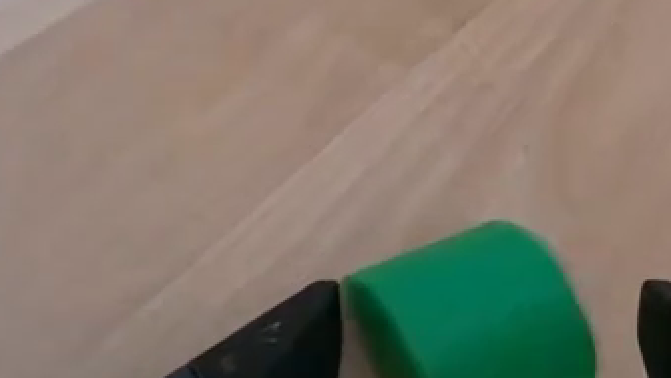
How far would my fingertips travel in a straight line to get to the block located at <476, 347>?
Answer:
1.4 centimetres
